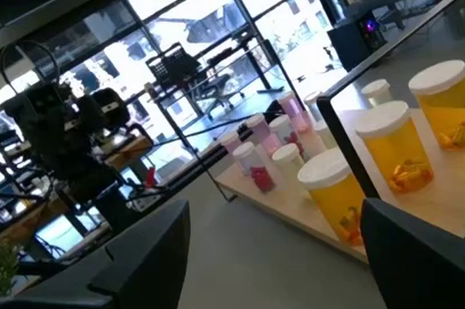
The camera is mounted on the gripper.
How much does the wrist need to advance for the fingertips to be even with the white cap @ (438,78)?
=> 20.5 cm from the fingertips.
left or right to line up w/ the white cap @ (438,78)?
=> Right!
